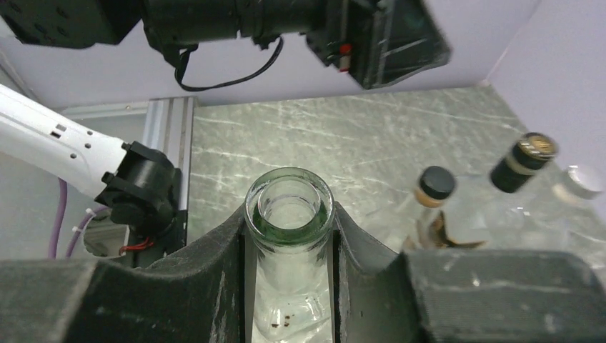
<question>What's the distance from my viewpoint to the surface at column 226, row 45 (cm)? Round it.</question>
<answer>58 centimetres</answer>
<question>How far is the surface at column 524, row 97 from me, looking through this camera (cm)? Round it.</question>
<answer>68 centimetres</answer>
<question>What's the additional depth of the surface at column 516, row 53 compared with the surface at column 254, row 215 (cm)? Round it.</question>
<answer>59 centimetres</answer>
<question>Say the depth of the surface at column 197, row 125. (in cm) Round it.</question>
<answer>62 centimetres</answer>
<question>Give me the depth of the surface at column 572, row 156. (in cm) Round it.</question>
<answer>59 centimetres</answer>
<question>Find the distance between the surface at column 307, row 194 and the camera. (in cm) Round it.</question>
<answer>11 centimetres</answer>
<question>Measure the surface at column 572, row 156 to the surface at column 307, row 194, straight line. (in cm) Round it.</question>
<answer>69 centimetres</answer>
